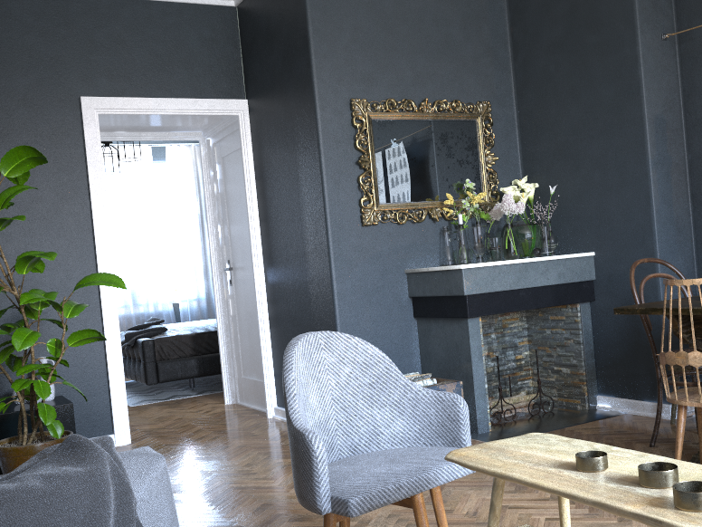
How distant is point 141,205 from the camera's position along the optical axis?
9898mm

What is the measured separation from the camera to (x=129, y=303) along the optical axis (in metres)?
9.77

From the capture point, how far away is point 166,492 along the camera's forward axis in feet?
6.41

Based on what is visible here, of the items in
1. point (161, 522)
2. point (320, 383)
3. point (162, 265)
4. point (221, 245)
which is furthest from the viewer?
point (162, 265)

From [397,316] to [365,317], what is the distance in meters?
0.23

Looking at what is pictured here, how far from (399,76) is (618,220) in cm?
160

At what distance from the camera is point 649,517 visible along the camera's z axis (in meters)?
1.31

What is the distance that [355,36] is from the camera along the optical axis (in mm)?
4920

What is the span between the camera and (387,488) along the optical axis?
2169 mm

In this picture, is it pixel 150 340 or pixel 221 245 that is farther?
pixel 150 340

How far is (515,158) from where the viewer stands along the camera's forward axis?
214 inches

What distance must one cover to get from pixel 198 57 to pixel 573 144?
8.60 feet

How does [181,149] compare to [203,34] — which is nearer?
[203,34]

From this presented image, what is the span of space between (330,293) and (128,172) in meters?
5.85

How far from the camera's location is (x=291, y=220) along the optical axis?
5.23 metres

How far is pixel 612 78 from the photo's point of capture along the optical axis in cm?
468

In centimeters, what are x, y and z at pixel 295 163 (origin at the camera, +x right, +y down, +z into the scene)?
(-35, -63, 511)

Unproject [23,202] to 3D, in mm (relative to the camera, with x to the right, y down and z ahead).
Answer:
(-2049, -381, 5077)

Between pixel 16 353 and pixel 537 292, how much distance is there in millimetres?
3220

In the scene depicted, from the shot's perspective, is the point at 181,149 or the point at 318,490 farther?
the point at 181,149

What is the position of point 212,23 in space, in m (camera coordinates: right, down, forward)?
(-0.97, -1.69, 5.70)

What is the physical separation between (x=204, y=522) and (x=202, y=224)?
7177 mm

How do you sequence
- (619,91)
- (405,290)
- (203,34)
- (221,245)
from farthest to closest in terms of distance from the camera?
(221,245) → (203,34) → (405,290) → (619,91)
